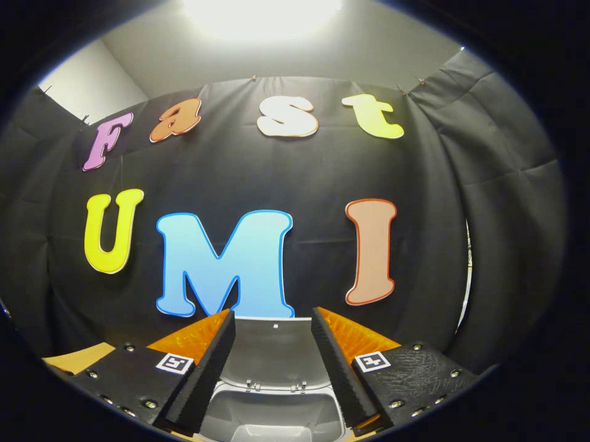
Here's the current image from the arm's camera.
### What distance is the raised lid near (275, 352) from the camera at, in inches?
6.6 in

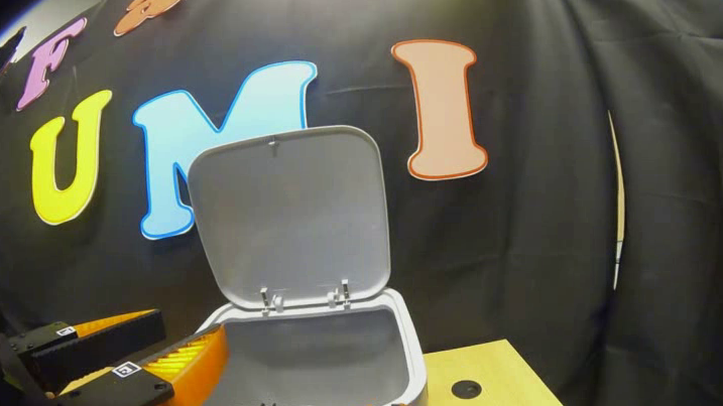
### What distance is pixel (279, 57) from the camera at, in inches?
19.5 in

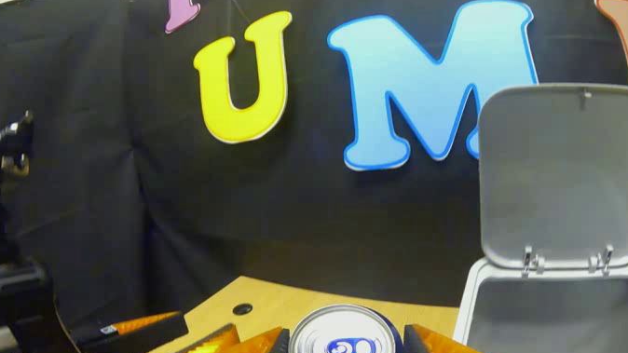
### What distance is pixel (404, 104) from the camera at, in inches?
17.9 in

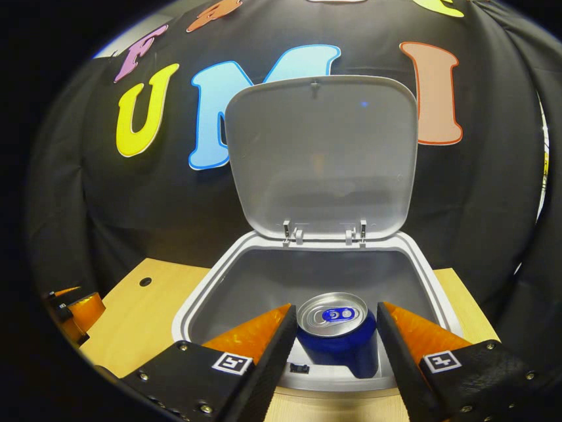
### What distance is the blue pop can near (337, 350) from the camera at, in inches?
4.1 in

